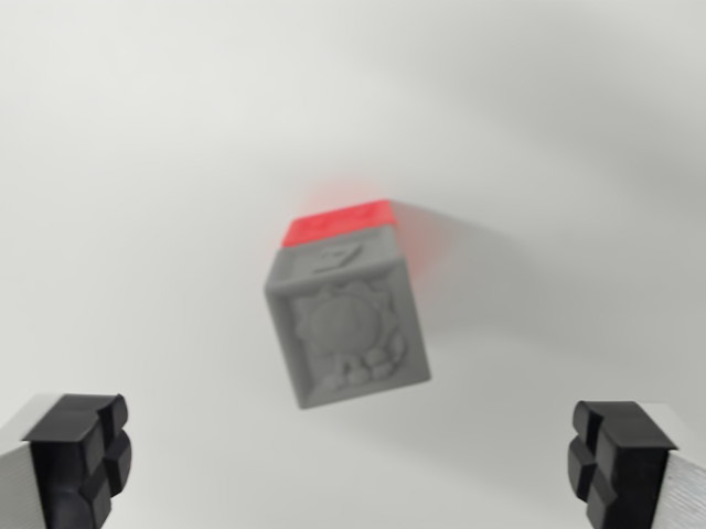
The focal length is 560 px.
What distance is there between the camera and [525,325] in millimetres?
326

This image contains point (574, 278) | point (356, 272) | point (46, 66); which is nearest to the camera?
point (356, 272)

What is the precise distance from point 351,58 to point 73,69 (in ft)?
0.455

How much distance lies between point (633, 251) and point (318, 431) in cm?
21.1

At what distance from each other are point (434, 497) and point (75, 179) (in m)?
0.283

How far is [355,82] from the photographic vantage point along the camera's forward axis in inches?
11.22

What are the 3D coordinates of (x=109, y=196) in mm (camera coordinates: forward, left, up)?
(298, 134, 37)

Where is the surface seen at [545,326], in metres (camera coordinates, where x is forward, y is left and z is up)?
(0.327, -0.107, -0.035)

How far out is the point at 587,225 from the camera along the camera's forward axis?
1.018 ft

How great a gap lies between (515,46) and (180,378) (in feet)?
0.850

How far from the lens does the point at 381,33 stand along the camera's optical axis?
0.279 metres

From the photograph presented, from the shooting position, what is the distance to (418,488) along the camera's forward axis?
356 millimetres

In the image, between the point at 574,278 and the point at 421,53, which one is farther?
the point at 574,278

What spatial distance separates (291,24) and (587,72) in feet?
0.496

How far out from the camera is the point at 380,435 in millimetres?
344

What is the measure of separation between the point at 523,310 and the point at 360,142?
0.134m

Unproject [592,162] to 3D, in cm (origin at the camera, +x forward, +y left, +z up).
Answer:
(30.0, -12.4, 5.6)

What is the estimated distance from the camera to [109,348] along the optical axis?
1.059 ft

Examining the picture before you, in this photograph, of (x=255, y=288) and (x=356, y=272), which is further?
(x=255, y=288)

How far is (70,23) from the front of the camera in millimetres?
274

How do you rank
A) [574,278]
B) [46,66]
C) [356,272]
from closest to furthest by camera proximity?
[356,272], [46,66], [574,278]

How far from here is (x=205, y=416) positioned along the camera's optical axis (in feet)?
1.105

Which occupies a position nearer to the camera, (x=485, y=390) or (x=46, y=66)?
(x=46, y=66)
